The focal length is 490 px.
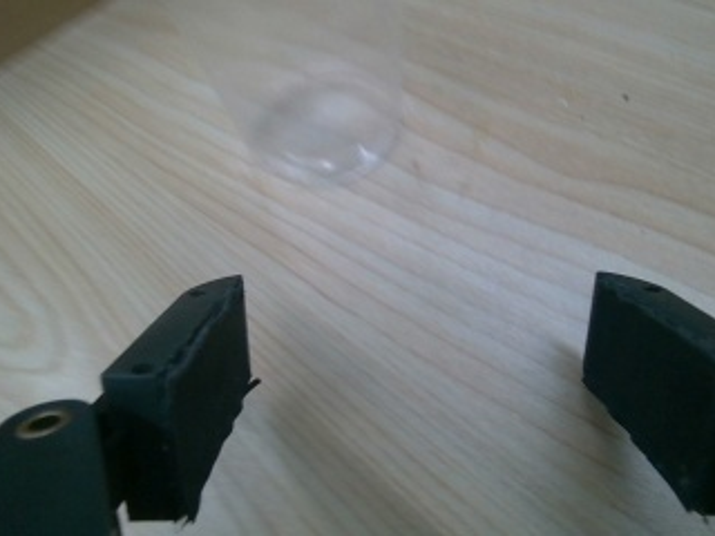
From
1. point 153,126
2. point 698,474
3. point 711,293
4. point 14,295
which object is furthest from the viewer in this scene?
point 153,126

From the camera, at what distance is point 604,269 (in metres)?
0.116

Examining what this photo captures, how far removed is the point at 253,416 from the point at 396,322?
1.55 inches

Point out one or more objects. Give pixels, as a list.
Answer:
- clear cup [320,123]

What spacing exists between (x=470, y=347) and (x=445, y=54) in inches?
4.19

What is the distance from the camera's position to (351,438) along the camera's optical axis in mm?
105

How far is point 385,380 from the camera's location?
0.362 ft

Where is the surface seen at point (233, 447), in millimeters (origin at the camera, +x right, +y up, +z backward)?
(-27, -40, -108)

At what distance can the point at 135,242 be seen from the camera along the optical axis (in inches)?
5.59

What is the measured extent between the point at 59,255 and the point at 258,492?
93mm

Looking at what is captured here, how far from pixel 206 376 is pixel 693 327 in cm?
7.1

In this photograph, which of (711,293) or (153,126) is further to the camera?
(153,126)

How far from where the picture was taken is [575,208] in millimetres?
126

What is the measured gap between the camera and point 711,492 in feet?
0.205

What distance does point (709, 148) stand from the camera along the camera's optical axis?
0.130m

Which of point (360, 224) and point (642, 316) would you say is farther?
point (360, 224)

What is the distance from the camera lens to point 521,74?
15.5 centimetres

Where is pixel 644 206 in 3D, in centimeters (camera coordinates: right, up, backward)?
(7.5, 1.6, -12.4)
